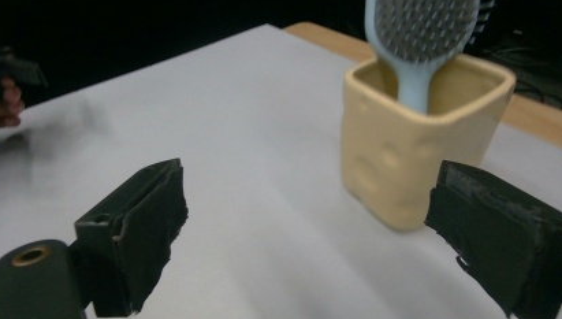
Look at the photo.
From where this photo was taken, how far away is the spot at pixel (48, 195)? 30.9 cm
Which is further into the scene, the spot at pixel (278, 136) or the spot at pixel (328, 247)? the spot at pixel (278, 136)
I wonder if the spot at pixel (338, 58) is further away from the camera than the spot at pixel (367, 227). yes
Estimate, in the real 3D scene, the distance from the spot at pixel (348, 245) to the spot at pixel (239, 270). 8.5 cm
